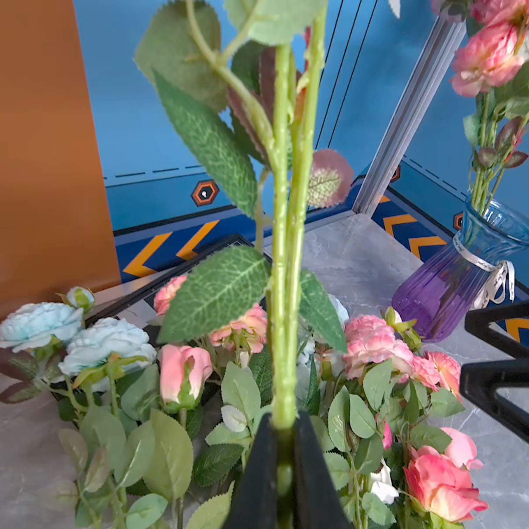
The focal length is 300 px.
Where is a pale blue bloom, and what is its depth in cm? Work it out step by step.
Pixel: (38, 322)
Endpoints: (33, 304), (41, 346)
Apparent size = √((41 - 33)² + (346 - 304)²) = 43 px
Physical size ≈ 3.7 cm
Distance from the camera = focal length · physical size / apparent size = 300 · 3.7 / 43 = 25.8 cm
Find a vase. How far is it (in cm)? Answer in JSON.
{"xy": [438, 292], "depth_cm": 45.7}
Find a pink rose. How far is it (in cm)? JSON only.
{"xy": [461, 450], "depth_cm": 33.5}
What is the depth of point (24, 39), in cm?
24.2
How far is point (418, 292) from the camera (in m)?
0.479
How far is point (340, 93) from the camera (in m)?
0.511
